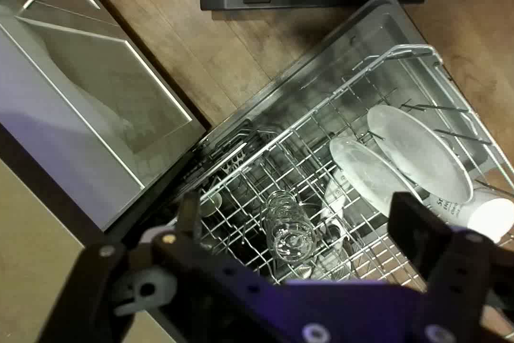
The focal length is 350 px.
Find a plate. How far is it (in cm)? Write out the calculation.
Location: (414, 148)
Edges: (371, 108), (469, 200)
Size in the image = sqrt((469 - 371)^2 + (200 - 108)^2) = 134 px
Real size ≈ 19.2 cm
Depth = focal length * real size / size in the image = 350 * 19.2 / 134 = 50.1 cm
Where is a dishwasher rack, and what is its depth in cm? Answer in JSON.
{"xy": [290, 165], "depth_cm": 67.6}
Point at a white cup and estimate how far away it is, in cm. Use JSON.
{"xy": [487, 215], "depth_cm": 54.3}
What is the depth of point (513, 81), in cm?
113.3
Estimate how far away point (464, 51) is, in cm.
112.0
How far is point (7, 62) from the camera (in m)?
0.476
